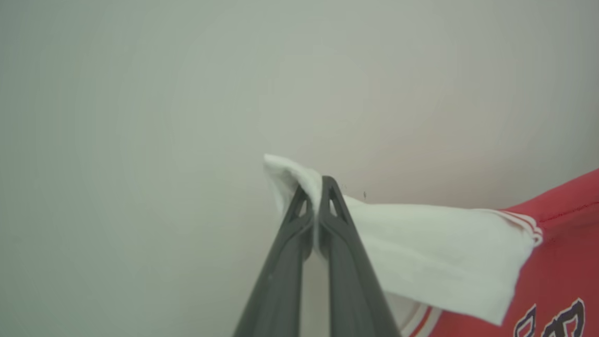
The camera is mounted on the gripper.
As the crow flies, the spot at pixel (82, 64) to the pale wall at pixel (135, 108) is 0.059 m.
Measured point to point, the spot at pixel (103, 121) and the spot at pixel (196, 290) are 0.183 m apart.
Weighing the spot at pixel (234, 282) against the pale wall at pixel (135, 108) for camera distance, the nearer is the pale wall at pixel (135, 108).
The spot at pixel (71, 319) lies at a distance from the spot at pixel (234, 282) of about 0.157 m.
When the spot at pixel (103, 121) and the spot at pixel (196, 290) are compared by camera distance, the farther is the spot at pixel (196, 290).
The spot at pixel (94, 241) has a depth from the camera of 0.227 m.
